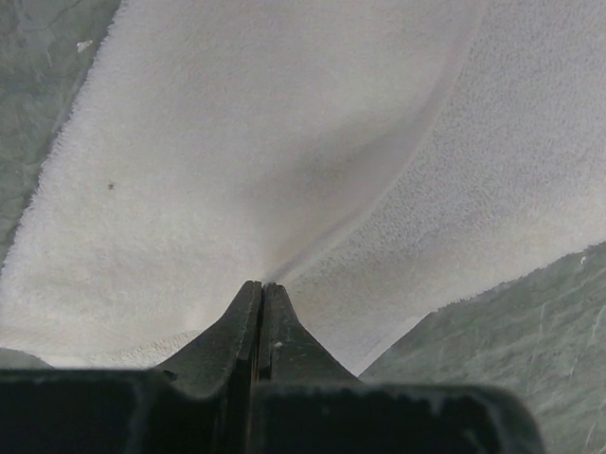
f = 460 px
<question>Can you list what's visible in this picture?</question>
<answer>A pale towel lies on a grey-green surface, with a dark gripper at the bottom edge.</answer>
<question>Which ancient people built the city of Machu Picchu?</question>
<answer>The Inca built Machu Picchu in the Andes of Peru.</answer>
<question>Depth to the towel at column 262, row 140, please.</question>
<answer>Around 15.6 centimetres</answer>
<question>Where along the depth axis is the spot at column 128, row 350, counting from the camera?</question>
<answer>Around 19.7 centimetres</answer>
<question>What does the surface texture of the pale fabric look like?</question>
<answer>Soft and fuzzy, like terry cloth</answer>
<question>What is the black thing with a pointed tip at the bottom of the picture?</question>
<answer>A gripper</answer>
